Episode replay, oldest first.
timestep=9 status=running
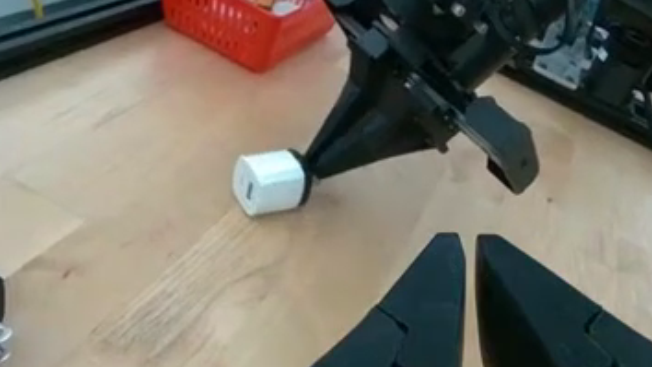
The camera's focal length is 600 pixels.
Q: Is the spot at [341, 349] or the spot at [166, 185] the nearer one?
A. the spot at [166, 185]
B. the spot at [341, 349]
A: B
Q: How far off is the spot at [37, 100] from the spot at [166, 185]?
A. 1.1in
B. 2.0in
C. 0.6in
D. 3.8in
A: D
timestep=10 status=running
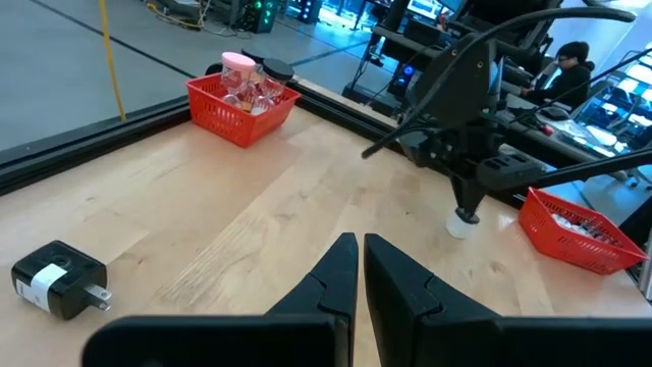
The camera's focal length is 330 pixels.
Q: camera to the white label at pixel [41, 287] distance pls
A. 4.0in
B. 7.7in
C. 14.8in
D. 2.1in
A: B
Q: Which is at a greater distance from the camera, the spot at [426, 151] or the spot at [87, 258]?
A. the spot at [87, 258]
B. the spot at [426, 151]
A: B
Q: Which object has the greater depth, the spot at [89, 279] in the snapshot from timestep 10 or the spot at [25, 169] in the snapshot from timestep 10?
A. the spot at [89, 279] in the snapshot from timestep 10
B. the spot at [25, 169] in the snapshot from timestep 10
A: B
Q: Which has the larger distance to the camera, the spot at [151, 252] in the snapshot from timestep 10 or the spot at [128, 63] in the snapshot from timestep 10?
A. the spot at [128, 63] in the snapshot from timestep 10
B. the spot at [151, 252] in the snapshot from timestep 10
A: A
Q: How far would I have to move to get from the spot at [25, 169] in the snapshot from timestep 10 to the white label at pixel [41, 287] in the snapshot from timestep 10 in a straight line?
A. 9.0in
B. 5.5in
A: B
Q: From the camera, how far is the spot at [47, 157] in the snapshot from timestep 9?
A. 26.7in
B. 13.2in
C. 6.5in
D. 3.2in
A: B
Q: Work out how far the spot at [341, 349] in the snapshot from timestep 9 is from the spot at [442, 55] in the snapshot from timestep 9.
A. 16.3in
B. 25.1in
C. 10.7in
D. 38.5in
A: C
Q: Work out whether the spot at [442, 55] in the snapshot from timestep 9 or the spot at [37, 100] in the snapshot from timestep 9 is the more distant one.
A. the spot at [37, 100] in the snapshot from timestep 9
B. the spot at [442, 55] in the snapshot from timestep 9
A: A
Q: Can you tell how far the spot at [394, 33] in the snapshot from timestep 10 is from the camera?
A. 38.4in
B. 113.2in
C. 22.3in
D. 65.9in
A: A
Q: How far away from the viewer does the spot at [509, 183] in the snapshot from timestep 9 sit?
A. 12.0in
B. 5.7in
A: A
